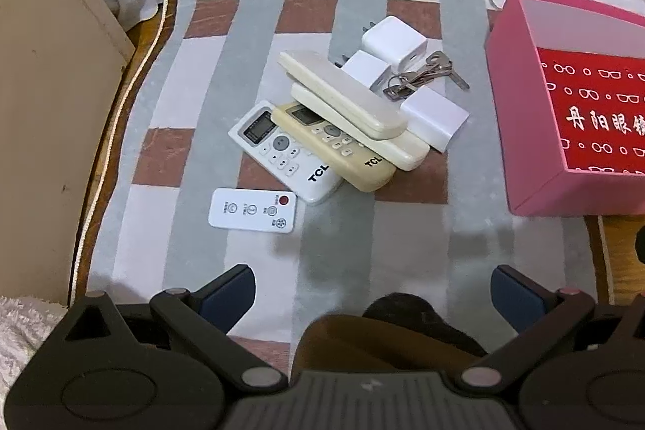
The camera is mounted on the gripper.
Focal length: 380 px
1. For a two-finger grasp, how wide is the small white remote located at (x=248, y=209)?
The true width of the small white remote located at (x=248, y=209) is 3.9 cm.
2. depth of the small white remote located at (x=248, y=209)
The z-distance from the camera to the small white remote located at (x=248, y=209) is 34.0 cm.
